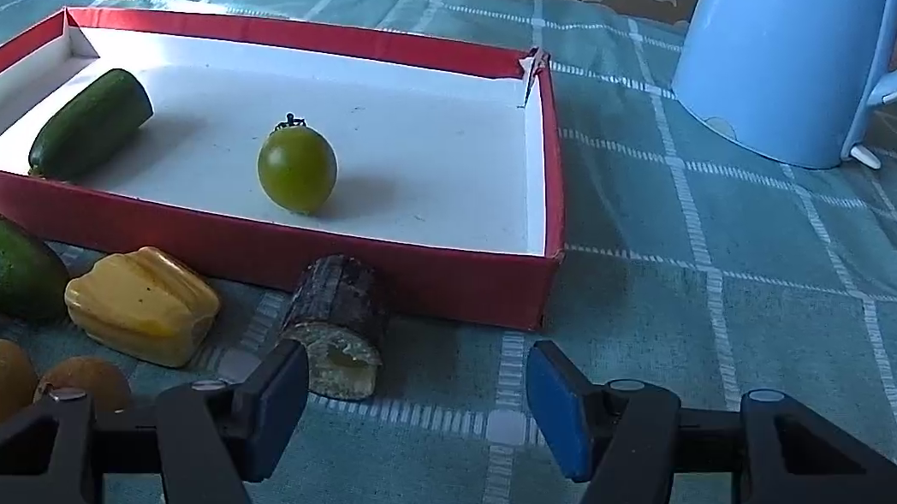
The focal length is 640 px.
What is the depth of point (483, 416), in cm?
20.1
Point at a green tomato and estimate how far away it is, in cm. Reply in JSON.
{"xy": [296, 171], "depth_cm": 25.7}
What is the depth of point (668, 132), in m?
0.394
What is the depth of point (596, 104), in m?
0.409
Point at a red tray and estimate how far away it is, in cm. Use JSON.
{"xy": [423, 291], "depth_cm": 22.2}
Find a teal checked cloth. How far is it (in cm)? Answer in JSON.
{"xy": [765, 315], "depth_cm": 25.4}
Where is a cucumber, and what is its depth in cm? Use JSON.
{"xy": [91, 122], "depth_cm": 26.8}
